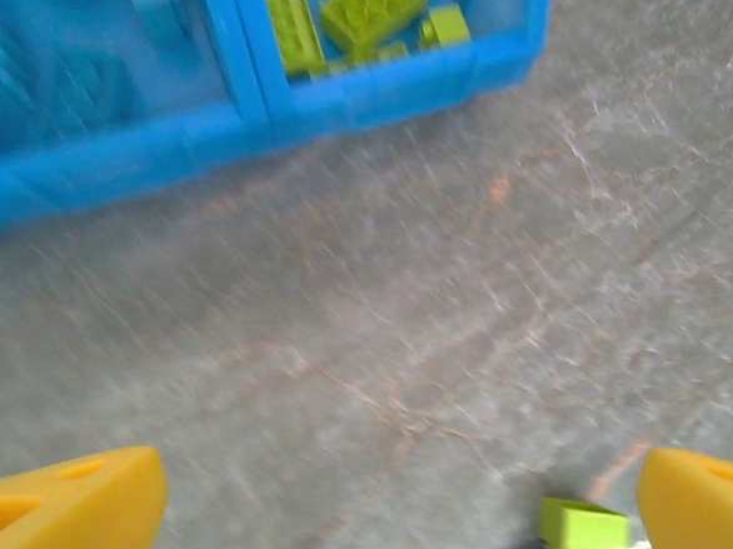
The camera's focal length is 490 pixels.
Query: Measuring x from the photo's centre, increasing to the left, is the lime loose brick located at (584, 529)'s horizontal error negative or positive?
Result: Negative.
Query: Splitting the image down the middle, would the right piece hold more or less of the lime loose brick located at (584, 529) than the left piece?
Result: More.
